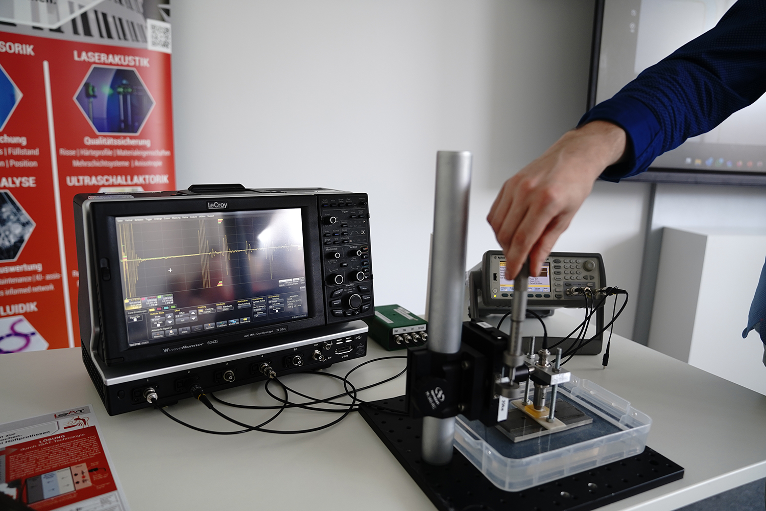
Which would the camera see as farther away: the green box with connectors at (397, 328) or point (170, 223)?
That would be the green box with connectors at (397, 328).
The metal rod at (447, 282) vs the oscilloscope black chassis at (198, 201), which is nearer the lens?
Pretty sure it's the metal rod.
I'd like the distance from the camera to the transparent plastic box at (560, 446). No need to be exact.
Depth: 0.64 m.
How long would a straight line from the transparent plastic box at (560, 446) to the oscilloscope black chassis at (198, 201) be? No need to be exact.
Estimated: 0.51 m.
